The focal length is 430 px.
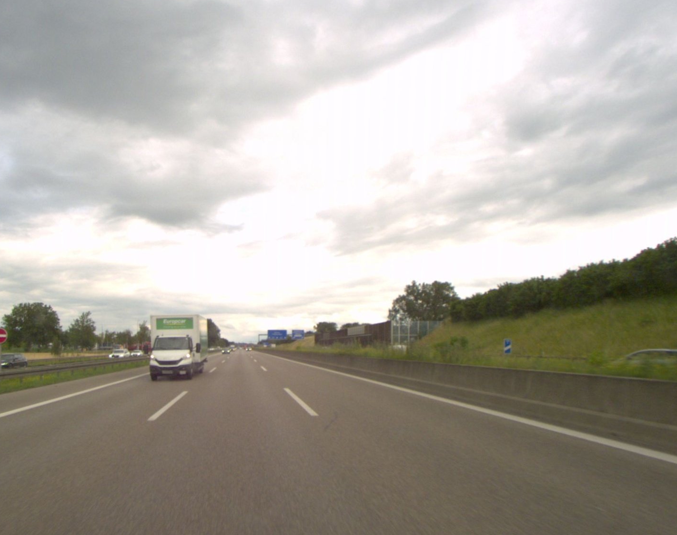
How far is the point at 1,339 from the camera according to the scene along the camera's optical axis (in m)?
17.7

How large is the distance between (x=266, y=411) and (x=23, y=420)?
19.4ft

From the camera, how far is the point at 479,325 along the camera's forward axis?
78729mm

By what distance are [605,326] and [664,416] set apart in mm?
48670

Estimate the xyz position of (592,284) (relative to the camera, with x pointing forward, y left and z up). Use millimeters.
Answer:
(60007, -28788, -2850)

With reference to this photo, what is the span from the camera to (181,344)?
2097 cm

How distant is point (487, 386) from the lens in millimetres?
11132

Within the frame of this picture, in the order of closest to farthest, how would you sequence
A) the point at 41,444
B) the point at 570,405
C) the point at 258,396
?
the point at 41,444, the point at 570,405, the point at 258,396

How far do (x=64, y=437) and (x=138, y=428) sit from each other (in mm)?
1454

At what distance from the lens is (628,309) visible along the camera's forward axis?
52095 mm

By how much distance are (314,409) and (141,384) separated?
1095 centimetres

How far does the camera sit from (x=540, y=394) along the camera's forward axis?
30.6 ft

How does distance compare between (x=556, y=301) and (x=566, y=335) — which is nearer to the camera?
(x=566, y=335)

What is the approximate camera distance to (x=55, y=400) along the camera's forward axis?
12.1 m

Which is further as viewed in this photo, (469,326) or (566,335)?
(469,326)

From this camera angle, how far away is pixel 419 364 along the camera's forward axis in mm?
15051

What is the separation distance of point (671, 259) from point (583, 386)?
5055cm

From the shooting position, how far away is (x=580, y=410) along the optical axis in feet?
27.4

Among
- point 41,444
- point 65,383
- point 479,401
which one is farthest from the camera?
point 65,383

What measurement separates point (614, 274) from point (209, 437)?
194 feet

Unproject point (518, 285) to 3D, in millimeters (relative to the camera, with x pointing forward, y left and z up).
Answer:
(74700, -26074, -3592)

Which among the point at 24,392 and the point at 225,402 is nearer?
the point at 225,402

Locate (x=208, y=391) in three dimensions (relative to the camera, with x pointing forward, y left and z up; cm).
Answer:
(1472, 473, -445)
